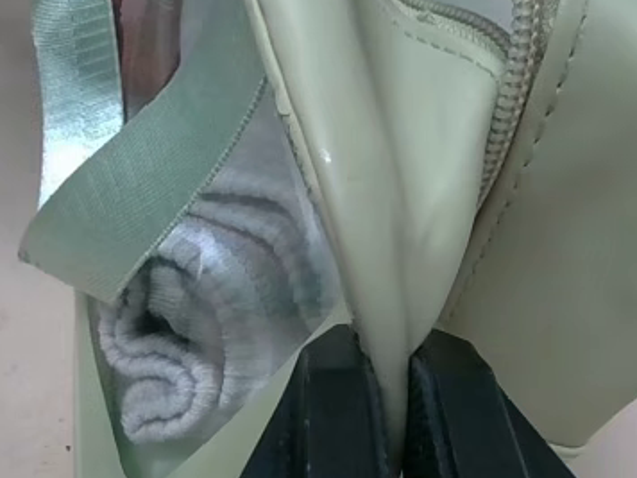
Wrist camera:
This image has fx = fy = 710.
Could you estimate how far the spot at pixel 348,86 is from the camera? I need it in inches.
3.5 inches

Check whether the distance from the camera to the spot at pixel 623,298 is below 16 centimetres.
Yes

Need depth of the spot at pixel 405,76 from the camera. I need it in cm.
9.6 centimetres

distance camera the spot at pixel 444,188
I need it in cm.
9.0 centimetres

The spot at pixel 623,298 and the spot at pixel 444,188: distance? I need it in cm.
4.2 centimetres

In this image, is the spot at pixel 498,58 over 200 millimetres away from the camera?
No

